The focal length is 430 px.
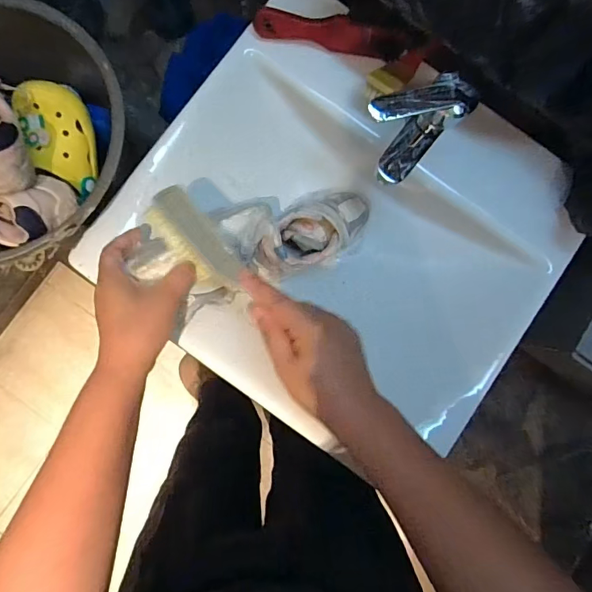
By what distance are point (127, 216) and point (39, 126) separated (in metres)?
0.138

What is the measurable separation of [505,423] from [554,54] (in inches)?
18.35

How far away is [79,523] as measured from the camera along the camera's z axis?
315 millimetres

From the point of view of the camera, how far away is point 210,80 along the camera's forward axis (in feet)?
1.527

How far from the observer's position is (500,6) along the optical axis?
1.065ft

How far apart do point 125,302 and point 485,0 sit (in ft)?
1.263

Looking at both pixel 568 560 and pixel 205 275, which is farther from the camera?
pixel 568 560

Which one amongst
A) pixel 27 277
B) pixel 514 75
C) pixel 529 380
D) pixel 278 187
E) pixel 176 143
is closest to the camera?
pixel 514 75

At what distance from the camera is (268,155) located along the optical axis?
1.736ft

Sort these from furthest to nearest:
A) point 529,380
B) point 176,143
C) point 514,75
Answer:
point 529,380
point 176,143
point 514,75

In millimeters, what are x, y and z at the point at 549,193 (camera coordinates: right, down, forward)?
(281, -117, 481)

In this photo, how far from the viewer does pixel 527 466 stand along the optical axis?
2.057 ft

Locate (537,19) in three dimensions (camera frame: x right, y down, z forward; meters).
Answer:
(0.188, -0.217, 0.322)

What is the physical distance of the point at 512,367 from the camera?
60.8 centimetres

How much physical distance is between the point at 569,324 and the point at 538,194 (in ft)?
0.546

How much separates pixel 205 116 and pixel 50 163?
17.7 cm

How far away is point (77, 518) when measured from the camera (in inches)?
12.38

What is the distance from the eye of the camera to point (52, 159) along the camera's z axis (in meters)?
0.458

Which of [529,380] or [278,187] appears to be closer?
[278,187]

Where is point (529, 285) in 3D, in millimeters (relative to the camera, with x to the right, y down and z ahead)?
(254, -15, 483)

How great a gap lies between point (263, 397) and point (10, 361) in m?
1.013

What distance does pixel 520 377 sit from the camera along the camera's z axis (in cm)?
61.1

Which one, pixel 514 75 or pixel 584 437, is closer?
pixel 514 75
